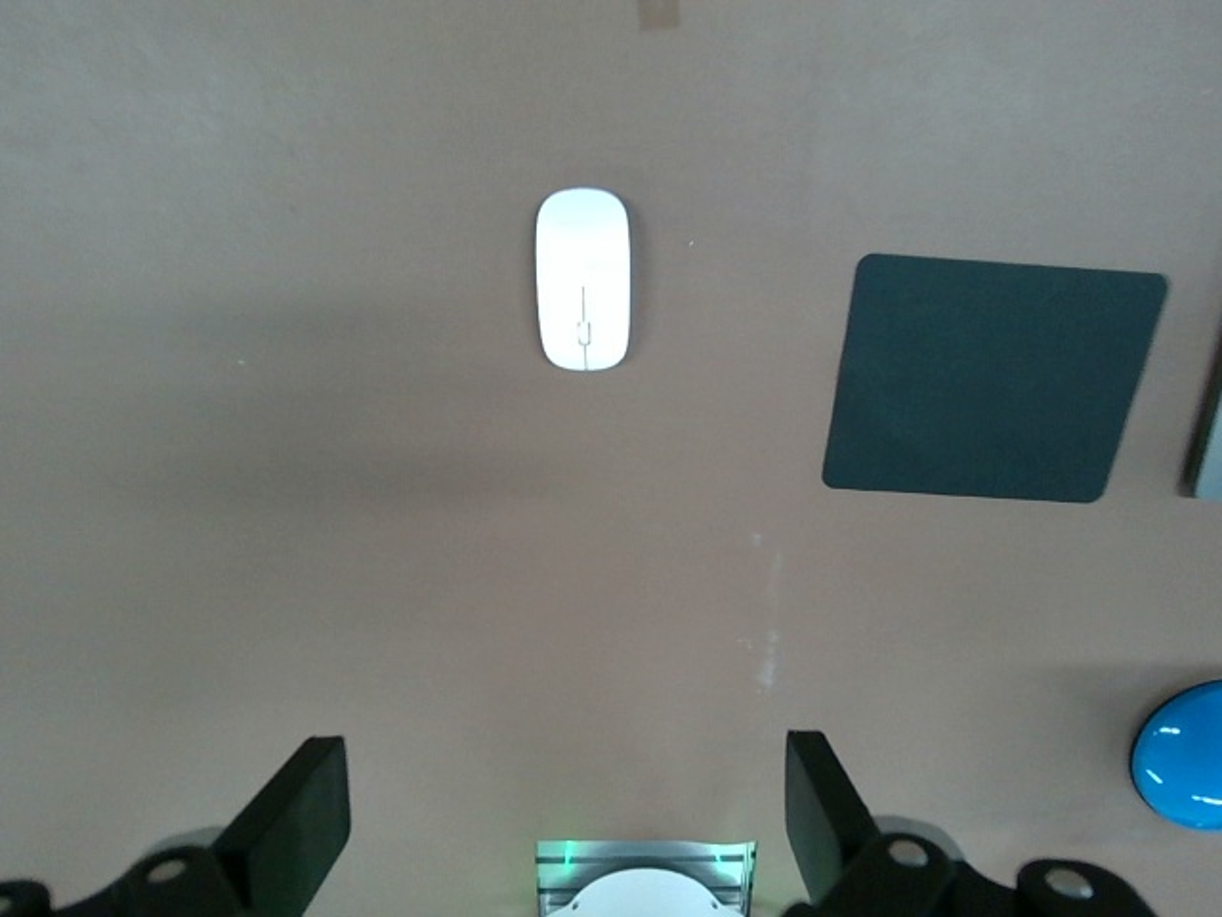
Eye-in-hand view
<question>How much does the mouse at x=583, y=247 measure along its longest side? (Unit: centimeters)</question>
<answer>11.2 centimeters.</answer>
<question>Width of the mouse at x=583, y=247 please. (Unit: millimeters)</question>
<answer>57 millimeters.</answer>
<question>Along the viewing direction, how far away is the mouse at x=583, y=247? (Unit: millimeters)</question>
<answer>456 millimeters.</answer>
